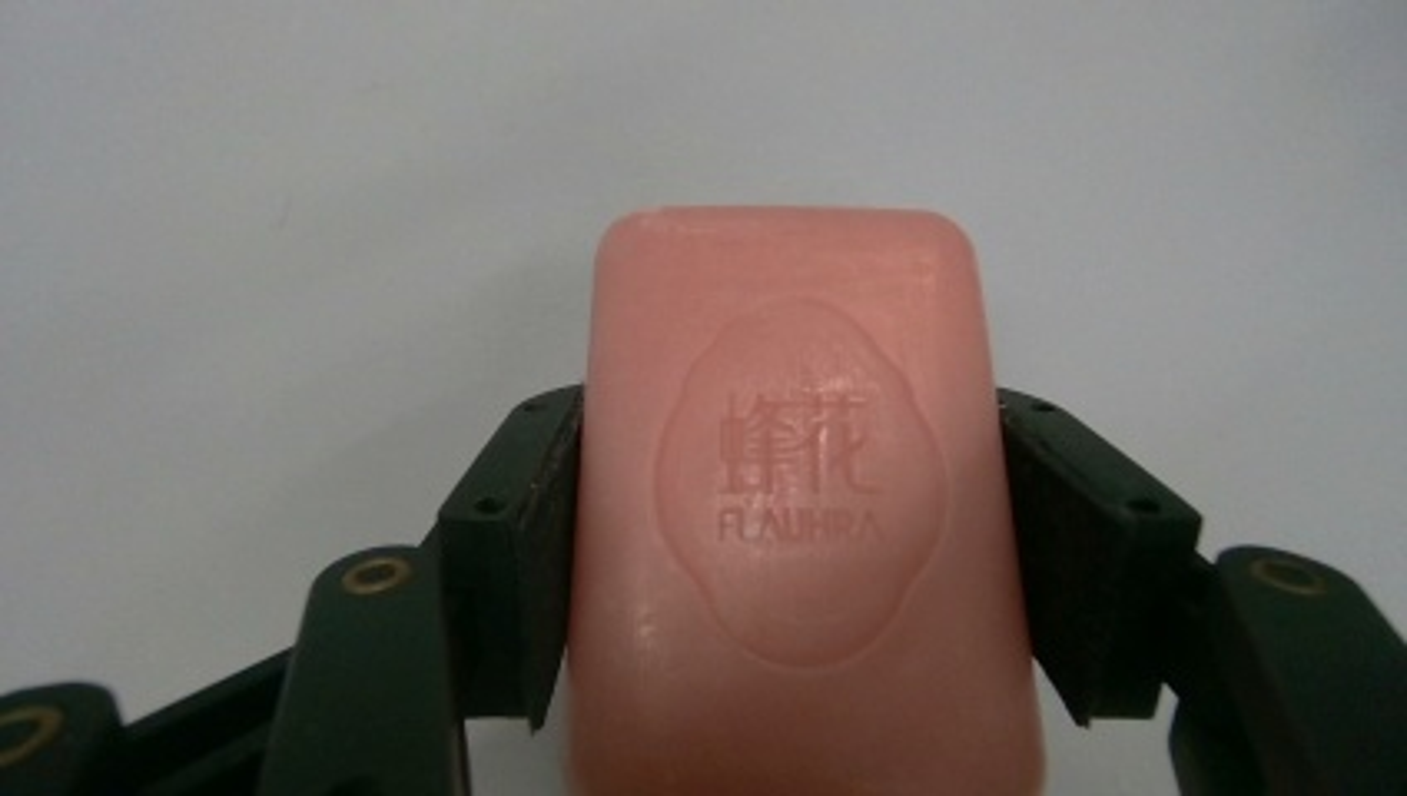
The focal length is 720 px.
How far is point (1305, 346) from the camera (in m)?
0.139
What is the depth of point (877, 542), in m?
0.078
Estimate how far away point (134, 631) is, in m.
0.109
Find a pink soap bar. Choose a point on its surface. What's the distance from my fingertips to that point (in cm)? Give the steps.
Where the fingertips would meet: at (765, 446), depth ≈ 11.4 cm
Pink soap bar: at (798, 499), depth ≈ 7.9 cm
Ahead = object depth − fingertip depth = 7.9 − 11.4 = -3.5 cm
Right of the fingertips ≈ 0.1 cm
Down from the fingertips ≈ 0.4 cm
Total distance = √(ahead² + right² + down²) = √((-3.5)² + 0.1² + 0.4²) = 3.5 cm
